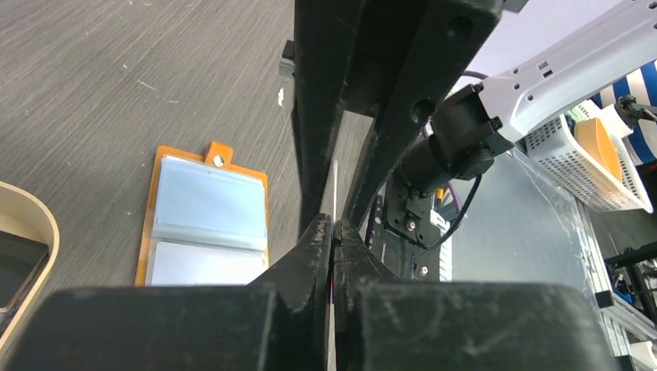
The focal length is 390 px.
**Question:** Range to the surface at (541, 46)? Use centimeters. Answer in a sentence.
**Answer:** The distance from the camera to the surface at (541, 46) is 65.2 centimetres.

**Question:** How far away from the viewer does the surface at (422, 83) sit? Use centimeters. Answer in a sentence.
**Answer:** In camera coordinates, the surface at (422, 83) has a depth of 13.3 centimetres.

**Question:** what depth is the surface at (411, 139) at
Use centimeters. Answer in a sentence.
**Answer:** The distance between the camera and the surface at (411, 139) comes out to 14.6 centimetres.

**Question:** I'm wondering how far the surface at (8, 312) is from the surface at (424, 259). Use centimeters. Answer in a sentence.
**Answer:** The segment joining the surface at (424, 259) and the surface at (8, 312) has a length of 38.3 centimetres.

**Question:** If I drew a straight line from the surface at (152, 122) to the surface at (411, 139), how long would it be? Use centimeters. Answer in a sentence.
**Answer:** distance from the surface at (152, 122) to the surface at (411, 139) is roughly 27.2 centimetres

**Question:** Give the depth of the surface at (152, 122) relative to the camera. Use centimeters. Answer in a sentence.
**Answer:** The camera is separated from the surface at (152, 122) by 34.1 centimetres.

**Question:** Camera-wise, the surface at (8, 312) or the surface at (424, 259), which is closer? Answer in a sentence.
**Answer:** Of the surface at (8, 312) and the surface at (424, 259), the camera is closer to the surface at (8, 312).

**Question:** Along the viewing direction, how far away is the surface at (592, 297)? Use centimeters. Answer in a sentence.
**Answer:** The surface at (592, 297) has a depth from the camera of 69.4 centimetres.

